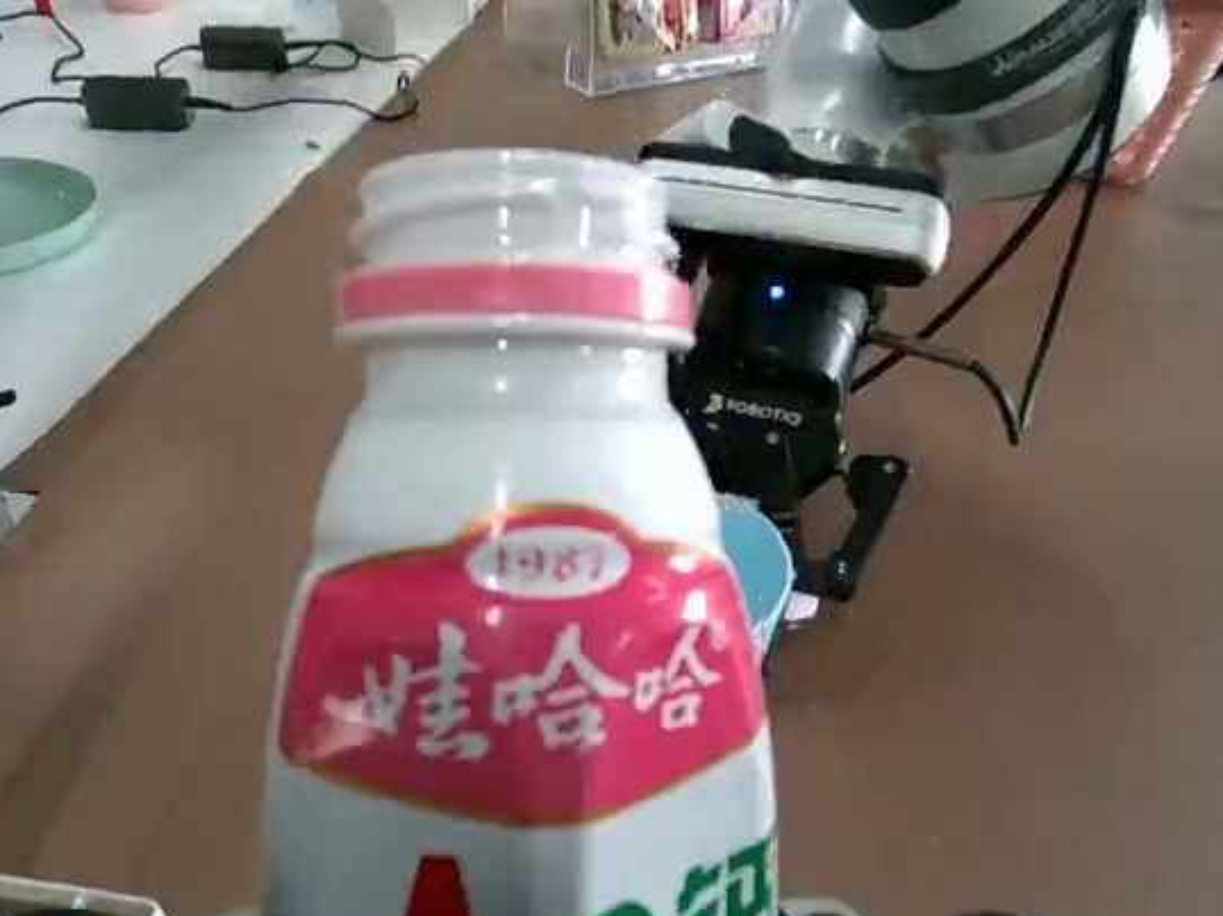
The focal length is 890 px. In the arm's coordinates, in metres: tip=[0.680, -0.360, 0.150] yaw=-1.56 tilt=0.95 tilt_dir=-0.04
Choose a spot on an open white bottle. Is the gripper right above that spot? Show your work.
Open white bottle: at (526, 680)
Spot straight below the gripper: (573, 843)
Offset right in the image ≈ -0.004 m
Offset up in the image ≈ -0.029 m (measured in the arm's xy plane; from this camera angle, the point appears above the landing spot)
Image right, in the arm's axes = (cos(yaw), sin(yaw)) = (cos(-1.56), sin(-1.56)) = (0.011, -1.000)
Image up, in the arm's axes = (-sin(yaw), cos(yaw)) = (1.000, 0.011)
Move = offset right * image right + offset up * image up = -0.004 * (0.011, -1.000) + (-0.029) * (1.000, 0.011) = (-0.029, 0.004) m
Goal = tip + move = (0.680, -0.360) + (-0.029, 0.004) = (0.651, -0.356) m
Length of the move = sqrt((-0.029)^2 + 0.004^2) = 0.029 m
Lined up (within 0.02 m)? 0.029 >= 0.02, so no
